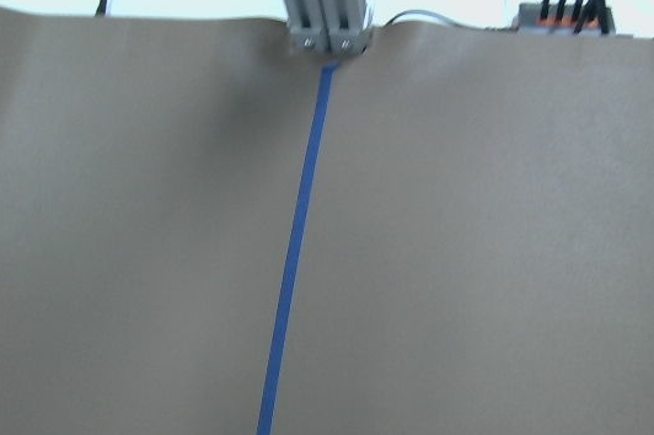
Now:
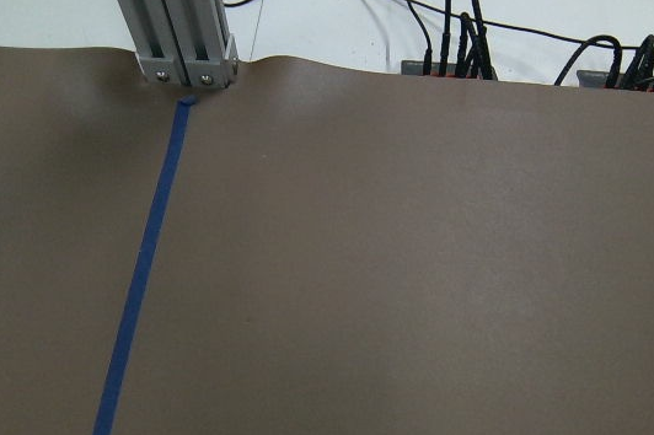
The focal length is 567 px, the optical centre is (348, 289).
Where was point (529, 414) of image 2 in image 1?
[618, 343]
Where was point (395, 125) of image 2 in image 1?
[513, 84]
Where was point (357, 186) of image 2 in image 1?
[477, 142]
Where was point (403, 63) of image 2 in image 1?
[521, 6]
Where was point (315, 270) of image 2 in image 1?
[440, 218]
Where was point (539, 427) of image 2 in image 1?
[626, 353]
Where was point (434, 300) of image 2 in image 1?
[542, 245]
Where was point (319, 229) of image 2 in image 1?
[443, 181]
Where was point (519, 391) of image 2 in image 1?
[611, 323]
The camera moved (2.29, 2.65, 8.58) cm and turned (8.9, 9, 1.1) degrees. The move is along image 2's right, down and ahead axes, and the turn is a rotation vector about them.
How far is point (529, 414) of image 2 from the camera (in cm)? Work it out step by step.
Same point in image 1: (618, 343)
Lens distortion: small
Without the rotation = (618, 343) rotated by (-8.9, -9, -1.1) degrees = (523, 424)
Disparity in y = 424 - 414 = 10 px
Pixels from centre = 424 - 289 = 135 px
Depth = (focal length · move down - pixels from centre · move ahead) / disparity = (567 · 2.65 - 135 · 8.58) / 10 = (1502.55 - 1158.3) / 10 = 344.25 / 10 = 34.4 cm
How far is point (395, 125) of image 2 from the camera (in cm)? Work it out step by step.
Same point in image 1: (513, 84)
Lens distortion: small
Without the rotation = (513, 84) rotated by (-8.9, -9, -1.1) degrees = (412, 182)
Disparity in y = 182 - 125 = 57 px
Pixels from centre = 182 - 289 = -107 px
Depth = (focal length · move down - pixels from centre · move ahead) / disparity = (567 · 2.65 - (-107) · 8.58) / 57 = (1502.55 - (-918.06)) / 57 = 2420.61 / 57 = 42.5 cm
